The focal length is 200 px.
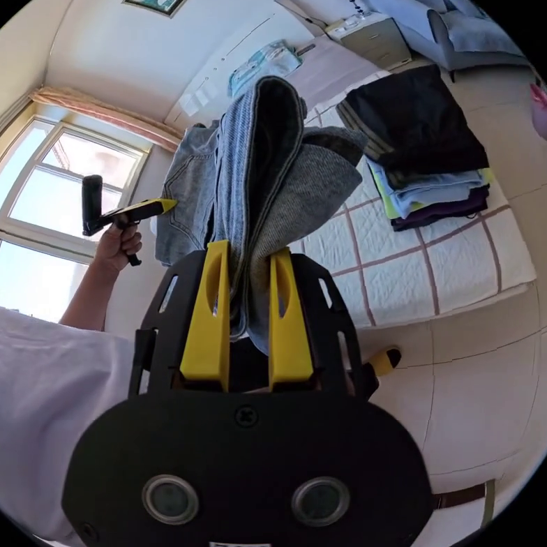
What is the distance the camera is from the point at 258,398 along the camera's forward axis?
0.050 m

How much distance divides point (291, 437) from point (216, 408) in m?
0.022

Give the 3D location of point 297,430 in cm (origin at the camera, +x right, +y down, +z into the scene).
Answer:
(0.8, 4.2, 4.3)

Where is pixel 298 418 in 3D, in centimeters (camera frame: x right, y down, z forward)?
(0.8, 4.0, 4.6)

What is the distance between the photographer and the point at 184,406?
0.044 metres

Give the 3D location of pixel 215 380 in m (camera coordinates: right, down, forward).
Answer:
(-0.019, 0.037, 0.059)

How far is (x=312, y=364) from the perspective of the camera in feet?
0.217

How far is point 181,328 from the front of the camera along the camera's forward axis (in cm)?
6.9

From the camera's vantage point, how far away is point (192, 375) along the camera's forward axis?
0.058 meters

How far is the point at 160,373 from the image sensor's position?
5.5cm

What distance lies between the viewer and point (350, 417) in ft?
0.152

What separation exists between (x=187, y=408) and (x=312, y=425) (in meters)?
0.035

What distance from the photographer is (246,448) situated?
38 millimetres

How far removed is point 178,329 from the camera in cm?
6.9

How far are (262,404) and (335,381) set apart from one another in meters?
0.028

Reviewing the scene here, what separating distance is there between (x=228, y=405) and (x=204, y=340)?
0.089 ft
